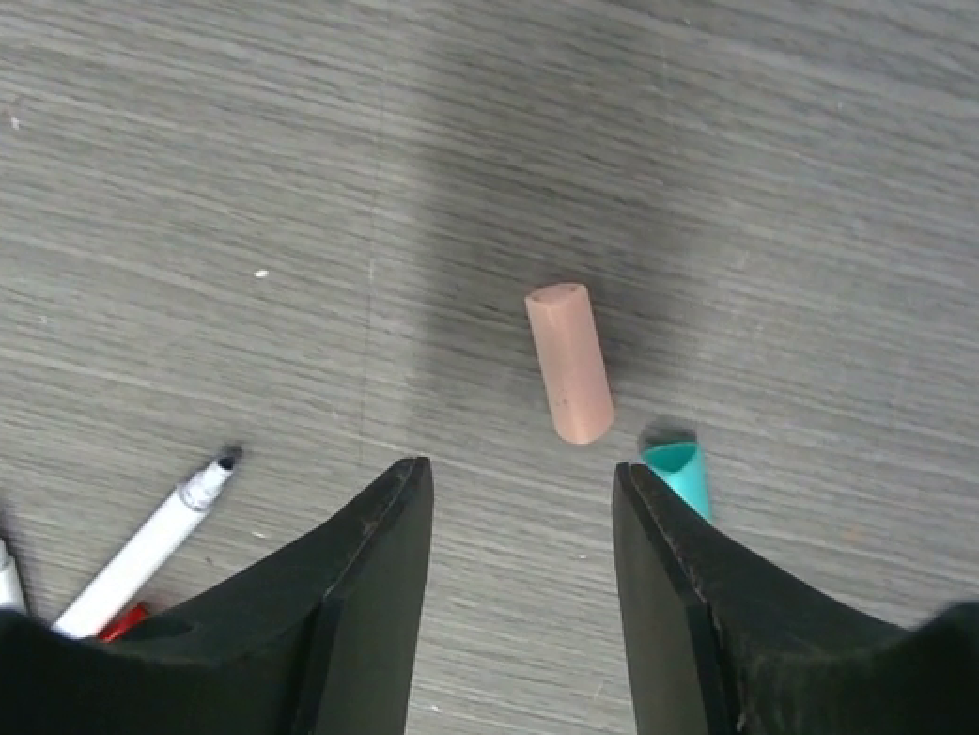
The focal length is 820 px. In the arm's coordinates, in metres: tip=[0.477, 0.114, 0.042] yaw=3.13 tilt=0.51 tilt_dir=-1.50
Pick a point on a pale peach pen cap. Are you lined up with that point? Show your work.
Pale peach pen cap: pixel (557, 303)
Spot straight below the gripper: (524, 419)
Offset right in the image ≈ 0.007 m
Offset up in the image ≈ 0.028 m
Image right, in the arm's axes = (cos(yaw), sin(yaw)) = (cos(3.13), sin(3.13)) = (-1.000, 0.012)
Image up, in the arm's axes = (-sin(yaw), cos(yaw)) = (-0.012, -1.000)
Move = offset right × image right + offset up × image up = 0.007 × (-1.000, 0.012) + 0.028 × (-0.012, -1.000) = (-0.007, -0.028) m
Target = tip + move = (0.477, 0.114) + (-0.007, -0.028) = (0.470, 0.086) m
Distance to move = √((-0.007)² + (-0.028)²) = 0.029 m
Lined up (within 0.02 m)? 0.029 ≥ 0.02, so no
